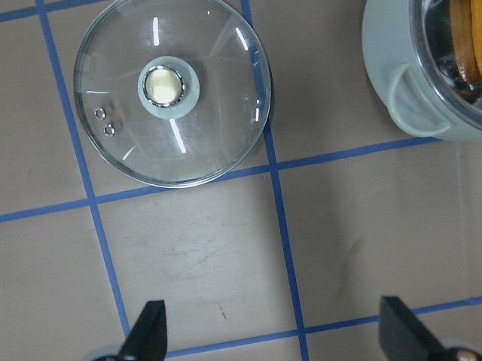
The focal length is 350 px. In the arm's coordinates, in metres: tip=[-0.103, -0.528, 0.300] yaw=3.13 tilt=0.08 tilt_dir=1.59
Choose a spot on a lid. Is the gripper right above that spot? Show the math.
Lid: at (173, 77)
Where the gripper would land: (251, 182)
Offset right in the image ≈ -0.088 m
Offset up in the image ≈ 0.130 m
Image right, in the arm's axes = (cos(yaw), sin(yaw)) = (cos(3.13), sin(3.13)) = (-1.000, 0.012)
Image up, in the arm's axes = (-sin(yaw), cos(yaw)) = (-0.012, -1.000)
Move = offset right × image right + offset up × image up = -0.088 × (-1.000, 0.012) + 0.130 × (-0.012, -1.000) = (0.086, -0.131) m
Goal = tip + move = (-0.103, -0.528) + (0.086, -0.131) = (-0.017, -0.659) m
Length of the move = √(0.086² + (-0.131)²) = 0.157 m
Lined up (within 0.02 m)? 0.157 ≥ 0.02, so no
